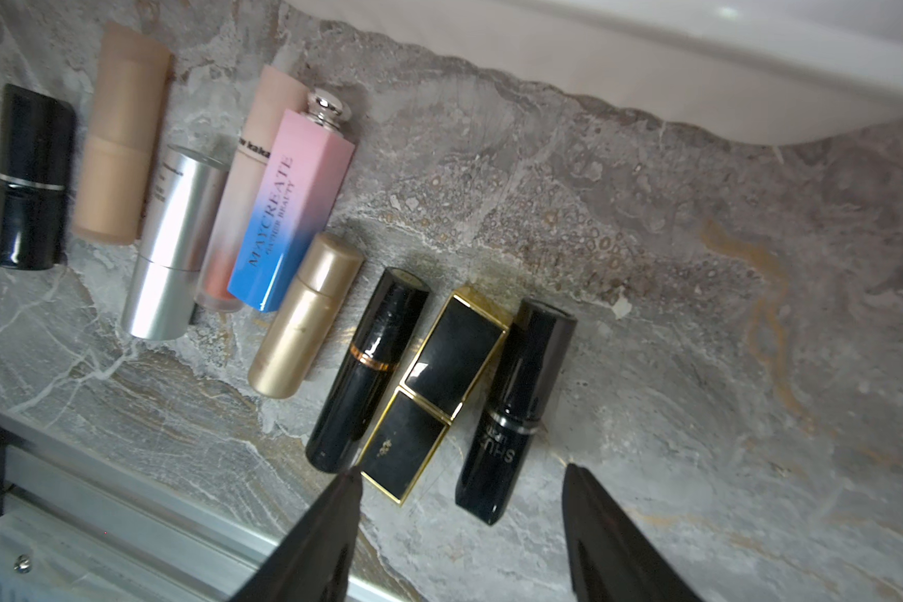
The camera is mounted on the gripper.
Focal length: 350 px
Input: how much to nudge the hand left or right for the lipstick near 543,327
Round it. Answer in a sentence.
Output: The left-right offset of the lipstick near 543,327 with respect to the end effector is 1 in to the right.
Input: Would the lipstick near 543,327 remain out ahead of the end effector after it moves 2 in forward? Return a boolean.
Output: false
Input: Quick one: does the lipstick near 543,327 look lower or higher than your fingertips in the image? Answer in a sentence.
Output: The lipstick near 543,327 is higher in the image.
